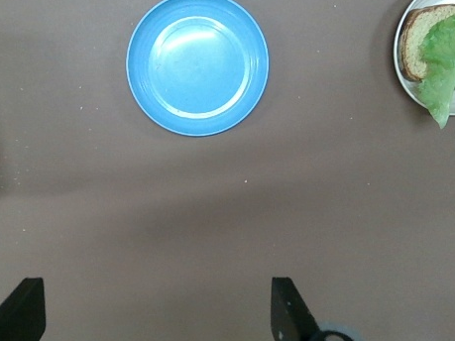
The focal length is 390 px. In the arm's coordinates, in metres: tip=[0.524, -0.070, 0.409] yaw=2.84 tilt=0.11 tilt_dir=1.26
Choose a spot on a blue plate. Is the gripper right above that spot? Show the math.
Blue plate: pixel (196, 65)
Spot straight below the gripper: (176, 127)
Offset right in the picture ≈ 0.030 m
Offset up in the picture ≈ 0.088 m
Picture right, in the arm's axes = (cos(yaw), sin(yaw)) = (cos(2.84), sin(2.84)) = (-0.955, 0.297)
Picture up, in the arm's axes = (-sin(yaw), cos(yaw)) = (-0.297, -0.955)
Move = offset right × picture right + offset up × picture up = 0.030 × (-0.955, 0.297) + 0.088 × (-0.297, -0.955) = (-0.055, -0.075) m
Target = tip + move = (0.524, -0.070) + (-0.055, -0.075) = (0.469, -0.145) m
Length of the move = √((-0.055)² + (-0.075)²) = 0.093 m
Lined up (within 0.02 m)? 0.093 ≥ 0.02, so no
